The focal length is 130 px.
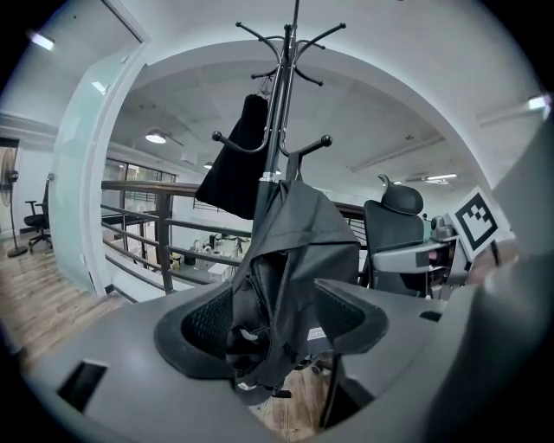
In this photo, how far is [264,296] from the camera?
14.1 cm

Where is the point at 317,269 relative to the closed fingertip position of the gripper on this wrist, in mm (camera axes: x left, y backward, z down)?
(-60, -90, 30)

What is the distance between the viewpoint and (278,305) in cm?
13.5

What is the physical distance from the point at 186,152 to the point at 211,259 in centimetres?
441.0

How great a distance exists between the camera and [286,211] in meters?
0.175

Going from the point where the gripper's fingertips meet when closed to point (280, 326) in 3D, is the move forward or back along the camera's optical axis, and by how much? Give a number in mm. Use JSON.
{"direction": "forward", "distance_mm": 22}

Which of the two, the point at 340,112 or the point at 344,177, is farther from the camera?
the point at 344,177

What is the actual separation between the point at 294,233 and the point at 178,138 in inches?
189.46

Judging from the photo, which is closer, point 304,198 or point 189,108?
point 304,198

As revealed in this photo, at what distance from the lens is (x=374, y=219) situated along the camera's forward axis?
450 mm

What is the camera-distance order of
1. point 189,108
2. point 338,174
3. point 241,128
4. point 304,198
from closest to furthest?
point 304,198 → point 241,128 → point 189,108 → point 338,174

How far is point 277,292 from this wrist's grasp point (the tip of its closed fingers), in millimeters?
50

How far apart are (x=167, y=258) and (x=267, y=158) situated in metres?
0.900

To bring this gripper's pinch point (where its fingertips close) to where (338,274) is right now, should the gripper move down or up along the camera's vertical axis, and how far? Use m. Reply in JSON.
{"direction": "down", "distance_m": 0.046}

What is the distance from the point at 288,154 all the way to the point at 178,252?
2.844 feet

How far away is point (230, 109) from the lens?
8.717 ft

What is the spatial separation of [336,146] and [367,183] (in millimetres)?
2686

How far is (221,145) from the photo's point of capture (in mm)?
4175

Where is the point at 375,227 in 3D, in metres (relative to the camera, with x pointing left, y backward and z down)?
(-0.394, -0.445, 0.037)

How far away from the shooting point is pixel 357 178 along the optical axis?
204.53 inches

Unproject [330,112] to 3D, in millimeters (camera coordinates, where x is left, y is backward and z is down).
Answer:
(-1363, -2607, -2659)

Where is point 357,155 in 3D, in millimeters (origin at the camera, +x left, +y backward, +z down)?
(-2981, -4075, -2335)

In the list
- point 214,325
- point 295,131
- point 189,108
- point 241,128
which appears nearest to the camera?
point 214,325

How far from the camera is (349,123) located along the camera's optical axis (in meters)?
2.780

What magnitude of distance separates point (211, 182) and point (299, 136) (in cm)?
439.8

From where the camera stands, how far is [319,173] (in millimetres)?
5196

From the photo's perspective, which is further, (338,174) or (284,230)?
(338,174)
